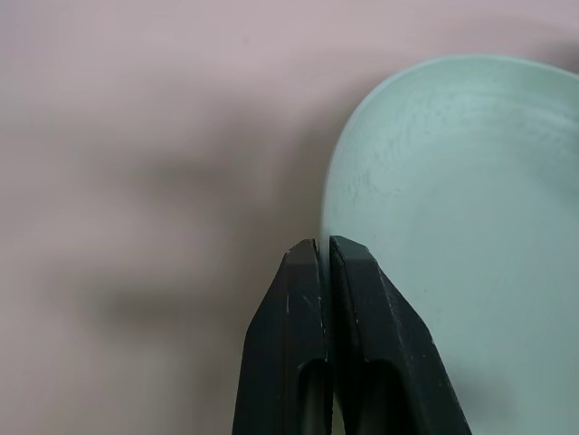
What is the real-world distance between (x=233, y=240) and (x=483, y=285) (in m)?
0.087

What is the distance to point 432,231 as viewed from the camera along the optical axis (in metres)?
0.129

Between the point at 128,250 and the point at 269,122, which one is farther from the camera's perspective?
the point at 269,122

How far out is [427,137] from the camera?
0.146 metres

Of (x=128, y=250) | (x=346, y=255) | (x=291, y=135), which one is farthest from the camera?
(x=291, y=135)

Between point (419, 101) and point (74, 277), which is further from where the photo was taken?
point (419, 101)

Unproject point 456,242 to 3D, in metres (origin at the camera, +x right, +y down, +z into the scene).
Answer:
(0.060, 0.009, 0.129)

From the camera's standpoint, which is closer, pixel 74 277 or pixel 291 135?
pixel 74 277

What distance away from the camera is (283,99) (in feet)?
0.482

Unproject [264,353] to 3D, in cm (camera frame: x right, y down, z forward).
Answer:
(-0.4, 2.3, 6.1)

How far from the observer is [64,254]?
0.105 metres

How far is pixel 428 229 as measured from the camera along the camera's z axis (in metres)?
0.129

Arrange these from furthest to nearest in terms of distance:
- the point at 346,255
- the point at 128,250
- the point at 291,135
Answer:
the point at 291,135, the point at 128,250, the point at 346,255

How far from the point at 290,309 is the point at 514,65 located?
0.152 metres

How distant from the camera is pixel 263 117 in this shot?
0.141 metres

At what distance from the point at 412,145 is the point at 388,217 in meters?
0.036

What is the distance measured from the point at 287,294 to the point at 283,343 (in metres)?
0.011

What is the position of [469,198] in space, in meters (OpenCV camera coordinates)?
(0.071, -0.008, 0.140)

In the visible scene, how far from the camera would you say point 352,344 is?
0.213 feet

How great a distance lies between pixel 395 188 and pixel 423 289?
0.039 metres

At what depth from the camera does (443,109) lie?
15.0 centimetres

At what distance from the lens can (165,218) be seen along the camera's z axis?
0.115 m

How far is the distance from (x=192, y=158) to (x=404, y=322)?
9.2cm
